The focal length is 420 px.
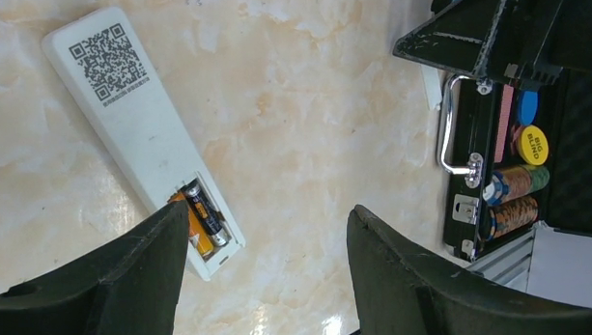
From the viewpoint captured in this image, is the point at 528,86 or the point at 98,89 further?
the point at 528,86

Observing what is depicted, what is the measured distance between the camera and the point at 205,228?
0.23 metres

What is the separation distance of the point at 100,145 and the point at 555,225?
24.43 inches

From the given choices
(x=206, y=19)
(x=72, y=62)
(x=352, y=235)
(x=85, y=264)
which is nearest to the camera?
(x=85, y=264)

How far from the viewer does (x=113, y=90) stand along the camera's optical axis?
17.8cm

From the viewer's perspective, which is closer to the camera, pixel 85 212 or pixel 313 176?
pixel 85 212

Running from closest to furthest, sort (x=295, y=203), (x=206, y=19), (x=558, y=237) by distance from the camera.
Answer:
1. (x=206, y=19)
2. (x=295, y=203)
3. (x=558, y=237)

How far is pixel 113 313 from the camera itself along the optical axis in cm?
7.6

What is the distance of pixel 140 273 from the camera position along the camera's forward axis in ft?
0.30

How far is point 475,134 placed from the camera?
0.44m

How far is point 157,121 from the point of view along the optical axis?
0.640ft

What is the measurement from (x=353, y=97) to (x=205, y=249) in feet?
0.56

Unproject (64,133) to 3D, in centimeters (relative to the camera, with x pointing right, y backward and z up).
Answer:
(-10.8, -18.5, 1.6)

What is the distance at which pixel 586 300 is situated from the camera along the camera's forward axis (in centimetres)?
67.7

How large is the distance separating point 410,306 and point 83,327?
0.06m

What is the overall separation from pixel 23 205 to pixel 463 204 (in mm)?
406

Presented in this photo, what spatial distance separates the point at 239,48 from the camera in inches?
9.69

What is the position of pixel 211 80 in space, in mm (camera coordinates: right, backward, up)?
(-49, -237, 50)

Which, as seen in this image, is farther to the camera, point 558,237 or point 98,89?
point 558,237

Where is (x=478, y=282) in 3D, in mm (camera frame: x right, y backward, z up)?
(36, -85, -23)

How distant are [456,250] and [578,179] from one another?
9.96 inches

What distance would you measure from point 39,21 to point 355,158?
243 mm

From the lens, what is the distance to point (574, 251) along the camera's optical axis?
682 mm
